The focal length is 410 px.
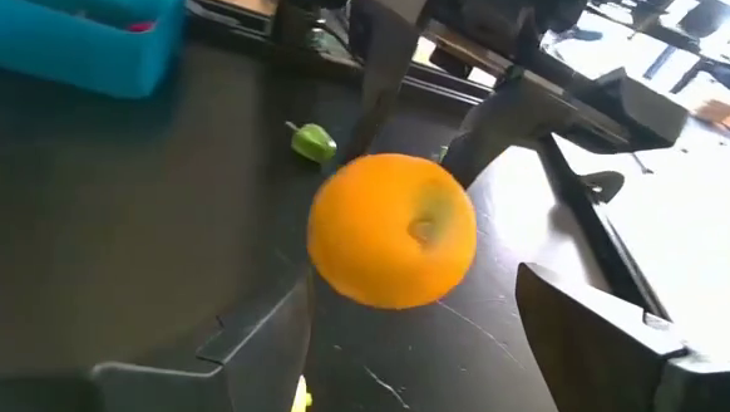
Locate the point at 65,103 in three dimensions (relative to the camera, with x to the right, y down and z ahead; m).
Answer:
(-0.242, -0.083, 0.339)

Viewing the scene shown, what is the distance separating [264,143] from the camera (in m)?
0.38

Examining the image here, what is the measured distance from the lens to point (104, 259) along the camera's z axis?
0.850ft

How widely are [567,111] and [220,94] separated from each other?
347 millimetres

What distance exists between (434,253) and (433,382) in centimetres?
16.0

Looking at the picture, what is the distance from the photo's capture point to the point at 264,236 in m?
0.31

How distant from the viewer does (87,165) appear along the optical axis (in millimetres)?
304

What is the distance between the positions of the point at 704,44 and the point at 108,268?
320.4 cm

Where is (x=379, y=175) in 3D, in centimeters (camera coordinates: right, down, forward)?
(0.6, -1.1, 15.0)

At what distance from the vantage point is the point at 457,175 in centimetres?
17.2

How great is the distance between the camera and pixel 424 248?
0.473 ft

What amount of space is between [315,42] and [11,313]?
391mm

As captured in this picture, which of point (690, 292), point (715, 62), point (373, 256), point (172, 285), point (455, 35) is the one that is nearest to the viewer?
point (373, 256)

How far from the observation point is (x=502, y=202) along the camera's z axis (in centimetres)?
43.6

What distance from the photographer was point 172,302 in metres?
0.25

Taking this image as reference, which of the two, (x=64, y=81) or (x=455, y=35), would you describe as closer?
(x=455, y=35)

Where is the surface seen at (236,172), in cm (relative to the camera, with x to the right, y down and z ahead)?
(-10.6, -2.8, 34.4)

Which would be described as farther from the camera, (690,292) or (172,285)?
(690,292)

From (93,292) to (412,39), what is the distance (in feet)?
0.75

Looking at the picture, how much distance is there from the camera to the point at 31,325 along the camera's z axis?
0.22 meters

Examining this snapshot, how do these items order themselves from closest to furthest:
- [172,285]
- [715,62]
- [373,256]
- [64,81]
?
[373,256] < [172,285] < [64,81] < [715,62]

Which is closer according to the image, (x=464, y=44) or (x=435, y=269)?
(x=435, y=269)

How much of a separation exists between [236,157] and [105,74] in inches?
4.78
